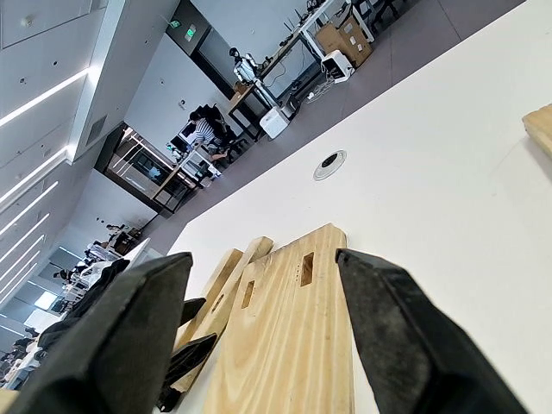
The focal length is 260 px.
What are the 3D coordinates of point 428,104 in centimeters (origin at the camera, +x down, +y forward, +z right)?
(-15.1, 32.0, 19.1)

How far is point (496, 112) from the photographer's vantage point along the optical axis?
23.6 cm

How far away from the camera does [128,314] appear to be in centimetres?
6.1

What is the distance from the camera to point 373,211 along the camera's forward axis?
27.4 centimetres

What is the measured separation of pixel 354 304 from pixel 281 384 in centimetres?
13.2

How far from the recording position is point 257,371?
0.21m

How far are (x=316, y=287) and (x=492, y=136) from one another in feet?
0.65

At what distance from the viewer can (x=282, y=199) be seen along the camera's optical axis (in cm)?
47.5

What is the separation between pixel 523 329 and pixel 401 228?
113 millimetres

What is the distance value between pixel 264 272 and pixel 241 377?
0.11 m

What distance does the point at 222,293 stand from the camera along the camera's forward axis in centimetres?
34.1

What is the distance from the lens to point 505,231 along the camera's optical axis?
174 millimetres

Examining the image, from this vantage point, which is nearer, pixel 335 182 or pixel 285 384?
pixel 285 384

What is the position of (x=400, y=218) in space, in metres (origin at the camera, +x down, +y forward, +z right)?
(-0.009, 0.242, 0.119)

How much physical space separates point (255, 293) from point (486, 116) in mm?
283

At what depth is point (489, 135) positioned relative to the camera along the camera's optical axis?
0.23m

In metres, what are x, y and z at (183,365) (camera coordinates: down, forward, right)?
(0.152, 0.292, -0.098)

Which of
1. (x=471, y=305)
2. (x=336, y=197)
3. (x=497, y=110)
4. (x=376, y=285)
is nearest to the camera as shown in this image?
(x=376, y=285)

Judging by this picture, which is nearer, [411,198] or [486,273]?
[486,273]

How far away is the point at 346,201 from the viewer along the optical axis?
0.32 metres

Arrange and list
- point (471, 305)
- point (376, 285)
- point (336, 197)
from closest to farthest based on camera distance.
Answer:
point (376, 285) → point (471, 305) → point (336, 197)

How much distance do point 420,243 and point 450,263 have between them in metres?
0.03
